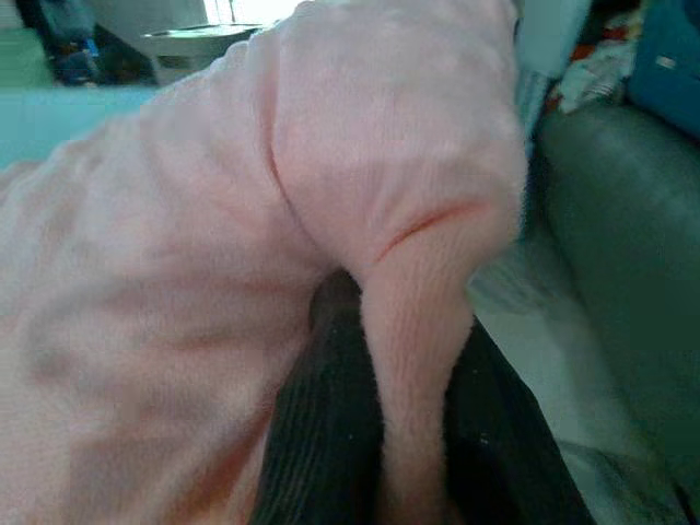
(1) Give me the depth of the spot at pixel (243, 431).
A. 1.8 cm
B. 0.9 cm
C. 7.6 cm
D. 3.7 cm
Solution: C. 7.6 cm
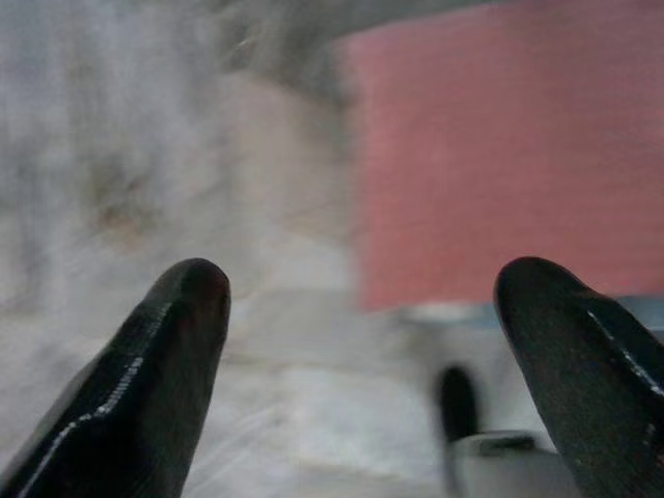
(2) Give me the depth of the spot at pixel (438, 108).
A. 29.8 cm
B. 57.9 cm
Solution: A. 29.8 cm
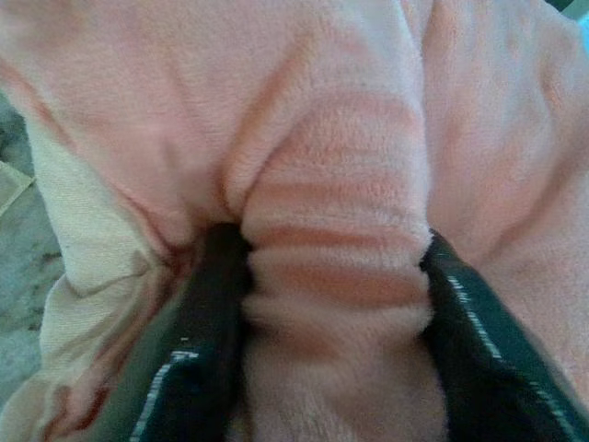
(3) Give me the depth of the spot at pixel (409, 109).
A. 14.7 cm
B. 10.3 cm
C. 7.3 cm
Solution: C. 7.3 cm
